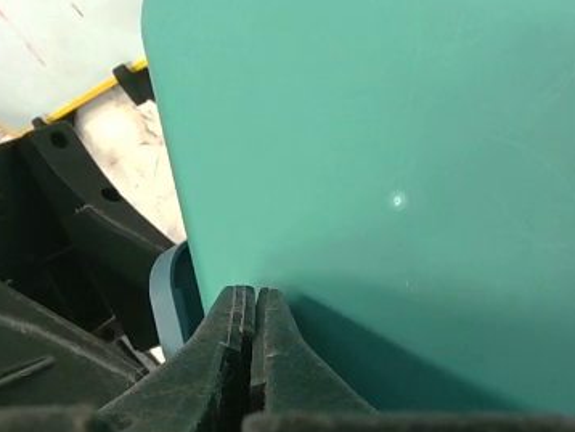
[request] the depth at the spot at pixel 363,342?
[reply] 5.1 in
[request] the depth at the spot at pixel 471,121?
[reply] 4.4 in
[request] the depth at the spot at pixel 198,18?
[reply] 6.8 in
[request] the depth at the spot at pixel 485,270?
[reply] 4.3 in
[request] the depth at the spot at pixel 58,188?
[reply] 9.6 in
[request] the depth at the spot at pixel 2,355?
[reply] 7.8 in
